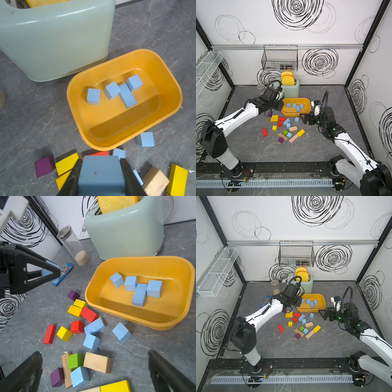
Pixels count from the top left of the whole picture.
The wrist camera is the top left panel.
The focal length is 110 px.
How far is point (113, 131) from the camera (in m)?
0.275
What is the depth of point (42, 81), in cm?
27.7
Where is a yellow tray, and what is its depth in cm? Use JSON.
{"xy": [174, 95], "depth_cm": 26.3}
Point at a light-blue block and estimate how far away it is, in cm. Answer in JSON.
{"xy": [101, 174], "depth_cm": 7.4}
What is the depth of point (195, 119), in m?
0.306
